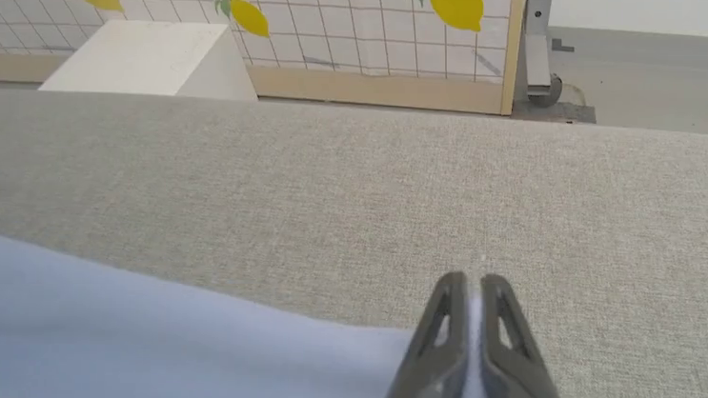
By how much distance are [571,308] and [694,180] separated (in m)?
0.12

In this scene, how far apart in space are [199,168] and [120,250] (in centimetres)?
6.3

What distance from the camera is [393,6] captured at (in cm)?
75.3

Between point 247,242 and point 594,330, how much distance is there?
0.16m

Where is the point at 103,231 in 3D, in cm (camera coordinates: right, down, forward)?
(-12.0, 1.7, 25.8)

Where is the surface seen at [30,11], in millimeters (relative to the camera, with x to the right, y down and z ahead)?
(-553, -323, 961)

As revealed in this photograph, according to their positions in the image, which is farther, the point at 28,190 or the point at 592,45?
the point at 592,45

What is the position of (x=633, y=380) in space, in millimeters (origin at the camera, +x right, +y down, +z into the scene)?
(108, 71, 161)

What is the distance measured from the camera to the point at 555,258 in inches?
8.16

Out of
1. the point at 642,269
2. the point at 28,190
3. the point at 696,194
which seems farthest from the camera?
the point at 28,190

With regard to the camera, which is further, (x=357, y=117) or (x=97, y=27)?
(x=97, y=27)

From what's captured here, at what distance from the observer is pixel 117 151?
1.010 feet

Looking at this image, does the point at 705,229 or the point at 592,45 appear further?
the point at 592,45

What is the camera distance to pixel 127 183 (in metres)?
0.28

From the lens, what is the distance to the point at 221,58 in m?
0.85

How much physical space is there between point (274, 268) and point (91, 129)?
0.18 m

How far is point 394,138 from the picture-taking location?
0.29 meters

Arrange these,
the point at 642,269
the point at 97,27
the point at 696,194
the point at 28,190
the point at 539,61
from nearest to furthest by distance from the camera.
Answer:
the point at 642,269 < the point at 696,194 < the point at 28,190 < the point at 539,61 < the point at 97,27

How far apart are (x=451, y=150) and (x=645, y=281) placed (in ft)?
0.43

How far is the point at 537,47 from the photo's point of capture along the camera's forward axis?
832 millimetres

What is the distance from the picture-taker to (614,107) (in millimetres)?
823

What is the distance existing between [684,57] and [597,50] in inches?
7.01

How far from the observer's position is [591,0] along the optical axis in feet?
2.67
